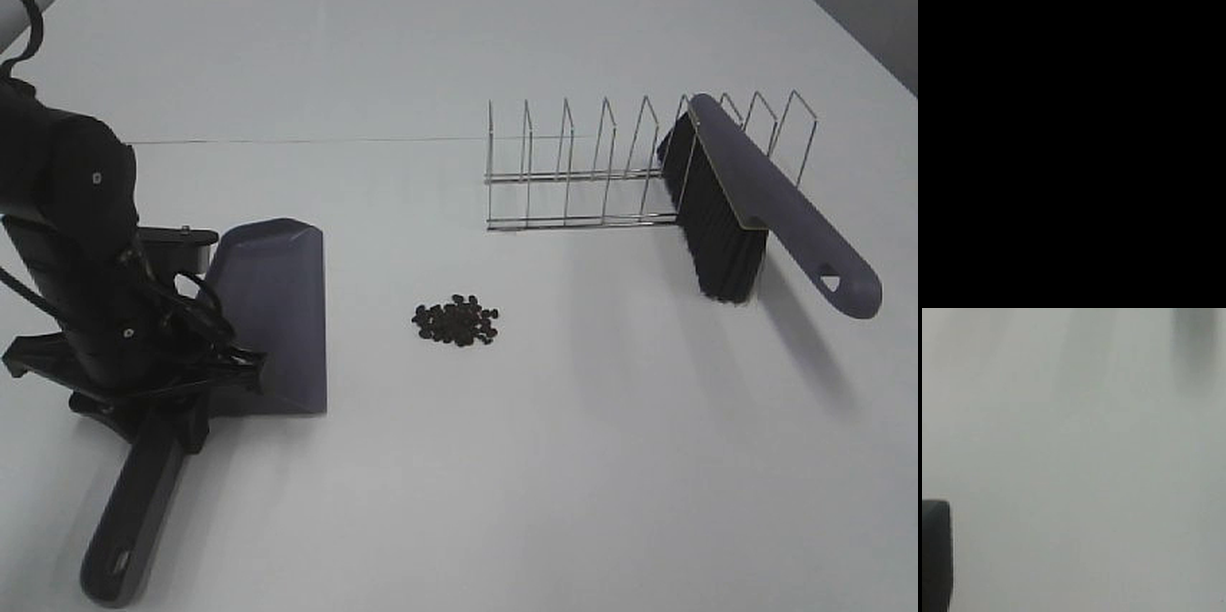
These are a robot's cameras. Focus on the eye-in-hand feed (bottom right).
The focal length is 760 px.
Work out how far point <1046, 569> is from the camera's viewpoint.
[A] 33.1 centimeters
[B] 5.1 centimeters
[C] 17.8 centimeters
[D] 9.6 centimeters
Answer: [A]
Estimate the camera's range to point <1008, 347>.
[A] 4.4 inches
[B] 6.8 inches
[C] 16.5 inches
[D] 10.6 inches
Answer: [C]
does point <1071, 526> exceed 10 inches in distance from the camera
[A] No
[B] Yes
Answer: [B]
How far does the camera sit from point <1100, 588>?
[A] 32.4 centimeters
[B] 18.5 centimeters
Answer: [A]
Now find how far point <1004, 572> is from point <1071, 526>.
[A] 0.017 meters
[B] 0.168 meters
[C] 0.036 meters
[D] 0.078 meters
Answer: [C]
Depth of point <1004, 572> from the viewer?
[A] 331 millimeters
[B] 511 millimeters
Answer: [A]
